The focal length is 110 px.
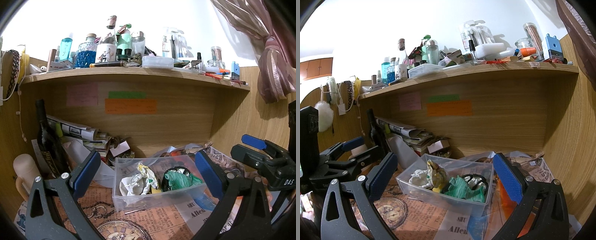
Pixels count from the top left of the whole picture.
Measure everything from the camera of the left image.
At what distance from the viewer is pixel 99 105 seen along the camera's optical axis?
1.390 feet

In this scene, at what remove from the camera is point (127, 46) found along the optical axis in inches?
12.19

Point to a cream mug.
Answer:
(25,175)

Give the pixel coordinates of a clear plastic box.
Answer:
(129, 200)

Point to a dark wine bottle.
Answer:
(47,140)

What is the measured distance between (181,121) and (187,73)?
30.4 cm

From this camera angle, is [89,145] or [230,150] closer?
[89,145]

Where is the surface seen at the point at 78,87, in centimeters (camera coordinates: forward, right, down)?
(38.6, -27.8, -13.0)

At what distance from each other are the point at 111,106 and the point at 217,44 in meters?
0.648

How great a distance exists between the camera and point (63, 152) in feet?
0.804

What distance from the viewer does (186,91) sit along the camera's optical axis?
0.473 m

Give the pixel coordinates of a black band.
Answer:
(174, 169)

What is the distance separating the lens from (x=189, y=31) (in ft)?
1.363

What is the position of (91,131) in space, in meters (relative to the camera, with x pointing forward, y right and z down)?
(0.323, -0.176, 0.037)

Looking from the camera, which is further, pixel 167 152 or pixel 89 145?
pixel 167 152

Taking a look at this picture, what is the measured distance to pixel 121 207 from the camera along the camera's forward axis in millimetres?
211

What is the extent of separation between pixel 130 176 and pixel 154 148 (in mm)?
195

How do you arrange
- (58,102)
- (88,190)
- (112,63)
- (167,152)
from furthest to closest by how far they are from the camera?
1. (167,152)
2. (58,102)
3. (88,190)
4. (112,63)

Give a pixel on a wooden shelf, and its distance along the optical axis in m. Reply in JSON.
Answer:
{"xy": [129, 73], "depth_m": 0.215}

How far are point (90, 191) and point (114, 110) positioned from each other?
12.44 inches

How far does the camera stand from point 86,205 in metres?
0.211

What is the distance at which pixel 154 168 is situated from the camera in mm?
414
